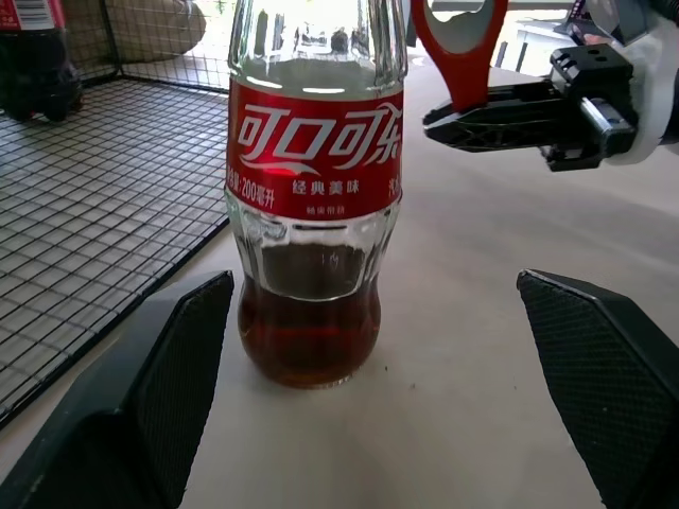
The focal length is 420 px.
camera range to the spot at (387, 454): 13.6 centimeters
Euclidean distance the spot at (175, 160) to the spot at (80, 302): 14.0 centimeters
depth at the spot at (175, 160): 28.3 centimeters
